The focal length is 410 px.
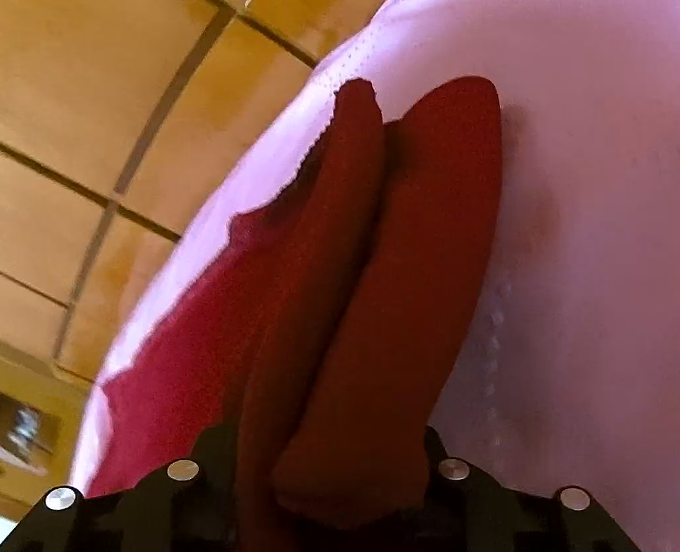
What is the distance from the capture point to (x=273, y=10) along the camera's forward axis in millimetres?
402

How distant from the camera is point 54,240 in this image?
0.652m

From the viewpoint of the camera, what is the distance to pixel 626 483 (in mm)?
64

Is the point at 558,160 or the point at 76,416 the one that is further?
the point at 76,416

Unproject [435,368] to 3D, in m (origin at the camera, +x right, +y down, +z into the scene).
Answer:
(0.022, 0.021, 0.089)

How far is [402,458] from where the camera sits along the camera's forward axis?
7.6 cm

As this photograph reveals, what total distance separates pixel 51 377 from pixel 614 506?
2652mm

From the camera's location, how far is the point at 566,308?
0.098 m

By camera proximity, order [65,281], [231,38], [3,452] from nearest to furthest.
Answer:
1. [231,38]
2. [65,281]
3. [3,452]

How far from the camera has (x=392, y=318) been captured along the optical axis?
9.3cm

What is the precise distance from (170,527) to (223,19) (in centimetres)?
50.5

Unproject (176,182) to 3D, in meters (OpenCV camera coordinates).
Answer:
(-0.251, -0.147, 0.586)

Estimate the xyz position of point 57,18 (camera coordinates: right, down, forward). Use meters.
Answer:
(-0.360, -0.343, 0.358)

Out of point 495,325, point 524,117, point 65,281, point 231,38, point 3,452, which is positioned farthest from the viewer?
point 3,452

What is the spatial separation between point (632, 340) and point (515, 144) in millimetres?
89

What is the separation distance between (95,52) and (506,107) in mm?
517

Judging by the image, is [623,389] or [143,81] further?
[143,81]

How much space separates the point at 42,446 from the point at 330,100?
11.654 feet

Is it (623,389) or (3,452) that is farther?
(3,452)

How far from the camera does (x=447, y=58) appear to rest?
206mm

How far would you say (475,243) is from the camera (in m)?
0.106

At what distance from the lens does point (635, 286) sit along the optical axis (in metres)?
0.083

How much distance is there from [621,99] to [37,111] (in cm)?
67.6
